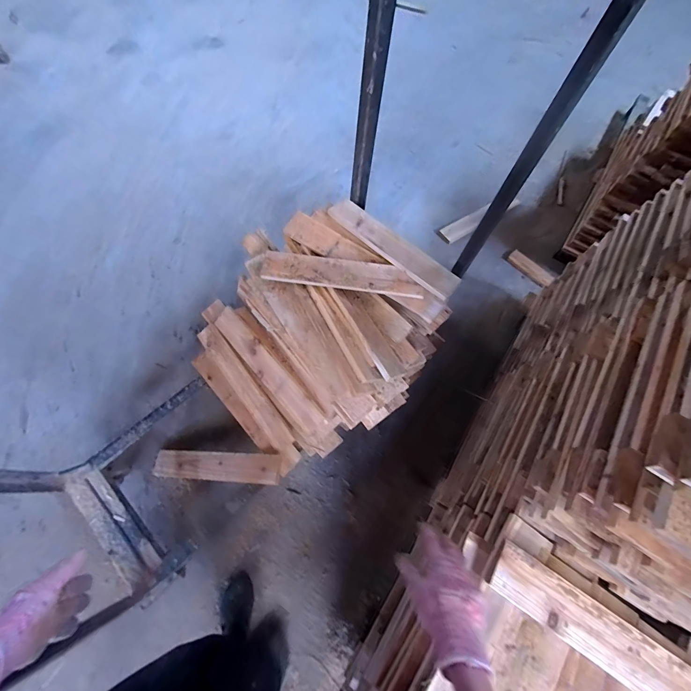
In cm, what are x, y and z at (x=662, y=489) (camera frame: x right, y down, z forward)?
(38.5, 17.5, 41.6)

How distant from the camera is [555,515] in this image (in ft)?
1.87

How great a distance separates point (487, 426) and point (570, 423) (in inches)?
14.25

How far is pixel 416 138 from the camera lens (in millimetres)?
1939

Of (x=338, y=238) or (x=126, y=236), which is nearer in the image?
(x=338, y=238)

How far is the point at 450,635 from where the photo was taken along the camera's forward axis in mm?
398

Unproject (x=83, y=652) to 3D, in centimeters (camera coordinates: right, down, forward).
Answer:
(-75.5, 88.4, 98.6)

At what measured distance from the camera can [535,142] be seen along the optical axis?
24.53 inches

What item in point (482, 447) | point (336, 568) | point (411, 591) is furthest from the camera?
point (336, 568)

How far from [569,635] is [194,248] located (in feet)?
5.64

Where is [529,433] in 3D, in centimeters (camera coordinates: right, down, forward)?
(41.8, 20.0, 77.8)

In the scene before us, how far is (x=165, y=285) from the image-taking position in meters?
1.51

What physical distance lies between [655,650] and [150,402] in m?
1.50

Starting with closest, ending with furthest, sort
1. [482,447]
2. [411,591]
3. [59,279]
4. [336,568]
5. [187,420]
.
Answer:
1. [411,591]
2. [482,447]
3. [336,568]
4. [187,420]
5. [59,279]

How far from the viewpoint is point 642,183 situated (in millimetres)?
1241

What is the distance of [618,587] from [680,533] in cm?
30.7

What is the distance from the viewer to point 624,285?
0.84 metres

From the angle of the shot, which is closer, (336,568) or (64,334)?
(336,568)

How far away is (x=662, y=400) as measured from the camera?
51.5 centimetres

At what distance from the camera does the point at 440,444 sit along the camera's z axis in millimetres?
1358

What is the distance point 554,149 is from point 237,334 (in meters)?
2.27

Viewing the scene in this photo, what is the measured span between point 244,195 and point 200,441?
1207mm

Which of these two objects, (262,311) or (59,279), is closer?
(262,311)
